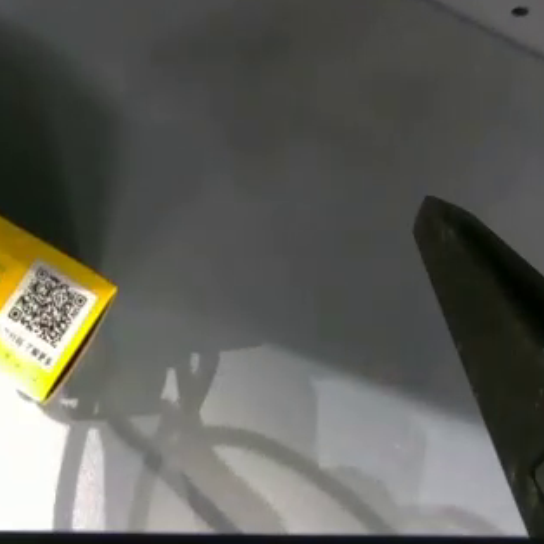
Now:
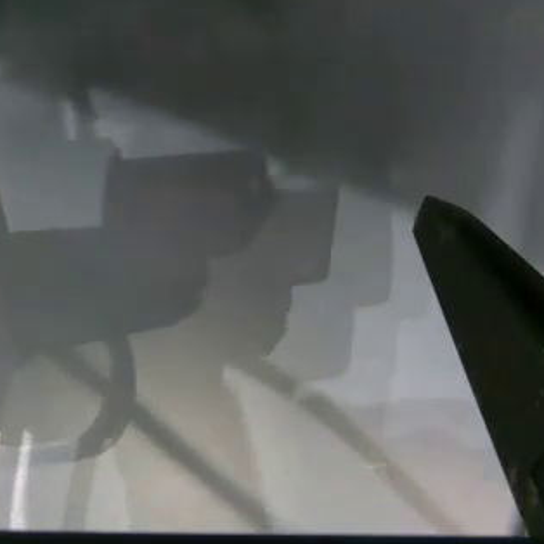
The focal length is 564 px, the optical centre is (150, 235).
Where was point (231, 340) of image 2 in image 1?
[325, 503]
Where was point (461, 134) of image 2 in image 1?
hidden
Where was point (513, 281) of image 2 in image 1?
on the gripper
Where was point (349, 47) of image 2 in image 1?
[419, 262]
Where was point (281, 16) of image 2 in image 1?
[364, 240]
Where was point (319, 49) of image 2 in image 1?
[395, 264]
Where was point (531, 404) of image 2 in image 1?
on the gripper
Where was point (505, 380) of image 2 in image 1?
on the gripper
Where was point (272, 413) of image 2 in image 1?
out of view
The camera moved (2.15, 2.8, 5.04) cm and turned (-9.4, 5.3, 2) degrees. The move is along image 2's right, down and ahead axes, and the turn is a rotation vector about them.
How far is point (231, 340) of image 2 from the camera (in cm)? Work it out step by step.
Match in image 1: (325, 503)
Lens distortion: small
With the camera's turn undone = (325, 503) rotated by (9.4, -5.3, -2) degrees = (268, 387)
Disparity in y = 387 - 340 = 47 px
Pixels from centre = 387 - 235 = 152 px
Depth = (focal length × move down - pixels from centre × move ahead) / disparity = (564 × 2.8 - 152 × 5.04) / 47 = (1579.2 - 766.08) / 47 = 813.12 / 47 = 17.3 cm
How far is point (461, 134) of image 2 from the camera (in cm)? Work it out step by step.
Match in image 1: hidden, so can't triangulate
Depth by eye ≈ 17.9 cm
